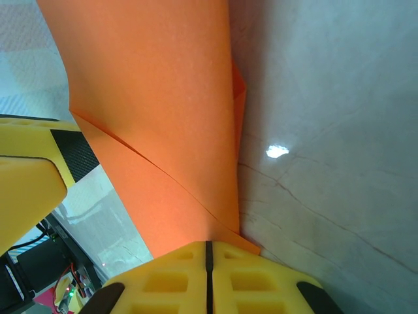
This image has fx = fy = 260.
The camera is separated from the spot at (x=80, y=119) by 12 centimetres.
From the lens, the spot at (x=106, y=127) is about 11 centimetres away.
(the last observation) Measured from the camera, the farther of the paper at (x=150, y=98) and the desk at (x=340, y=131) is the paper.
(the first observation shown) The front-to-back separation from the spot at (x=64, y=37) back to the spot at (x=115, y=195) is 5 centimetres.
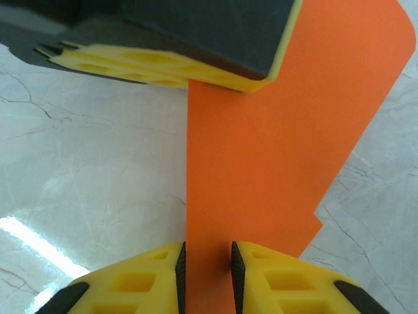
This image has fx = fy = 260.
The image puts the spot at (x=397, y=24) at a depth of 13 centimetres.
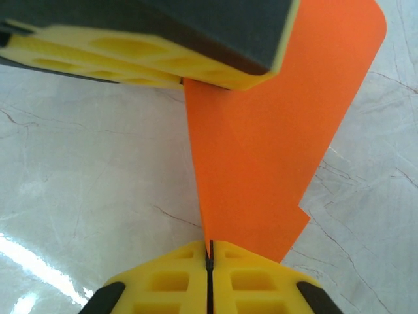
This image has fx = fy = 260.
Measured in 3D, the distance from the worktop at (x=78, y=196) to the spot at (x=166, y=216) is 4 centimetres.
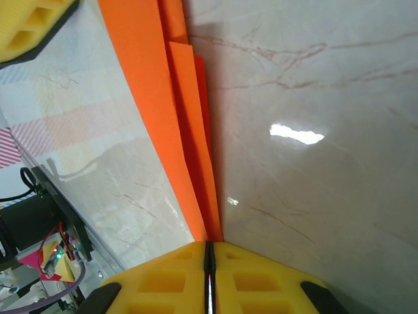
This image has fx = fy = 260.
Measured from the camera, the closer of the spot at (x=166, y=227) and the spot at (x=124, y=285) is the spot at (x=124, y=285).
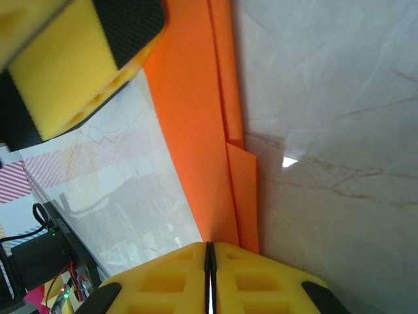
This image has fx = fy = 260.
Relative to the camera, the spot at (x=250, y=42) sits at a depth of 6 centimetres.
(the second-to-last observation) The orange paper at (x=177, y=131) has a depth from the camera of 7 centimetres.
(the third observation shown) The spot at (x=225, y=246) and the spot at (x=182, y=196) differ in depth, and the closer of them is the spot at (x=225, y=246).
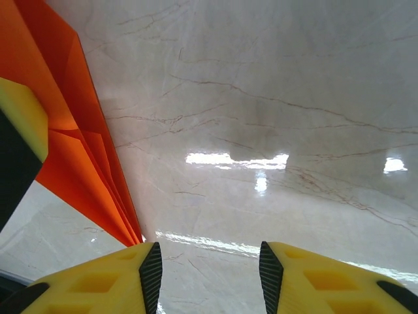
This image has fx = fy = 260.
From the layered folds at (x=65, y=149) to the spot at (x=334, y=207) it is 13 centimetres.
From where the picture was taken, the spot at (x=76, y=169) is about 14 centimetres away.
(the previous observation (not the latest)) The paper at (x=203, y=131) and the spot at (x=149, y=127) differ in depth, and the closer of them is the paper at (x=203, y=131).
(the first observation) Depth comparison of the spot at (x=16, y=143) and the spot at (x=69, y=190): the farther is the spot at (x=69, y=190).
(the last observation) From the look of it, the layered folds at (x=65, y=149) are 13 centimetres from the camera.
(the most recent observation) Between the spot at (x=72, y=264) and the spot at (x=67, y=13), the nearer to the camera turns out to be the spot at (x=67, y=13).
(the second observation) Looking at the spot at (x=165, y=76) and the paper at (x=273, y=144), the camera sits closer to the spot at (x=165, y=76).
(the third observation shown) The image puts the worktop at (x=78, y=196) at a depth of 10 centimetres.
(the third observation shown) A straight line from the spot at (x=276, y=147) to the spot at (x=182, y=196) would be 5 centimetres long.
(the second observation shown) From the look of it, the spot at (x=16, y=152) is 11 centimetres from the camera.
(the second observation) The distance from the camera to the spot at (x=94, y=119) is 12 centimetres.
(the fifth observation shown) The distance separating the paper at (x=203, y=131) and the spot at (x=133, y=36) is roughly 3 centimetres.
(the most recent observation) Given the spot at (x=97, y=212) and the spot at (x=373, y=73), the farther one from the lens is the spot at (x=97, y=212).
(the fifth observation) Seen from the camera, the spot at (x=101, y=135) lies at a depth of 15 centimetres.
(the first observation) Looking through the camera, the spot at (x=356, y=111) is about 4 centimetres away.
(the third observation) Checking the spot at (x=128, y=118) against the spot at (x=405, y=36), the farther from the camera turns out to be the spot at (x=405, y=36).
